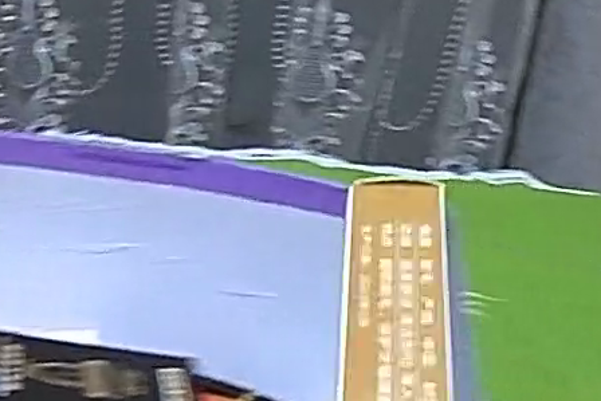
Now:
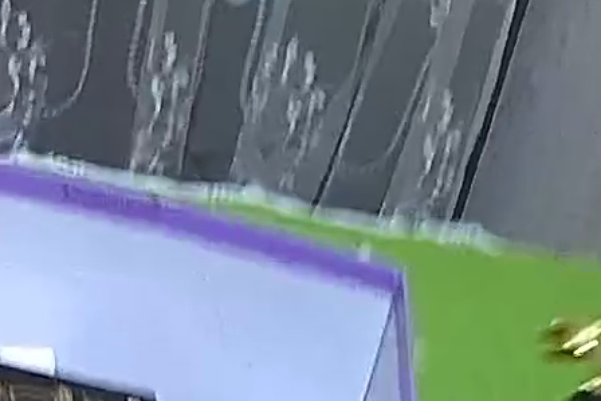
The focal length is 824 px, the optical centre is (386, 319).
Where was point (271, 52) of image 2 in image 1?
[302, 14]
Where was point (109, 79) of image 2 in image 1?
[140, 54]
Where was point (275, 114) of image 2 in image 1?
[311, 75]
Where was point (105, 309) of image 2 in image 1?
[138, 278]
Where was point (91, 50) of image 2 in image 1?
[120, 26]
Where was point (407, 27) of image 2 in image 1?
out of view
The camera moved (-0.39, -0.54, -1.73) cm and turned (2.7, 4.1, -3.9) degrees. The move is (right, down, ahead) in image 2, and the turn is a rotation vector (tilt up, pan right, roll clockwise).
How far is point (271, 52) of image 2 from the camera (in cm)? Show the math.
Same point in image 1: (302, 14)
Lens distortion: too large to triangulate
Depth by eye ≈ 95.7 cm
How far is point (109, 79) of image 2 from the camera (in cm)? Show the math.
Same point in image 1: (140, 54)
Lens distortion: too large to triangulate
Depth by eye ≈ 96.1 cm
